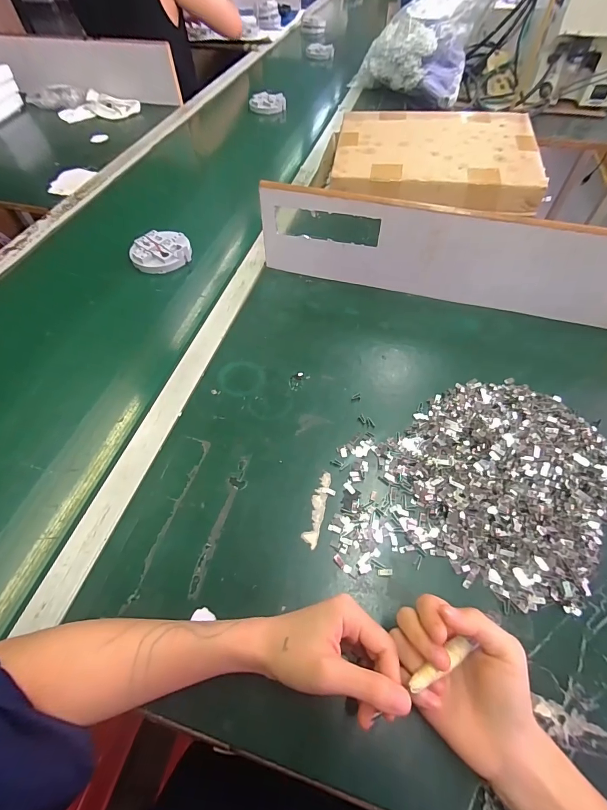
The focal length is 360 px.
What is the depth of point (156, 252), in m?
0.619
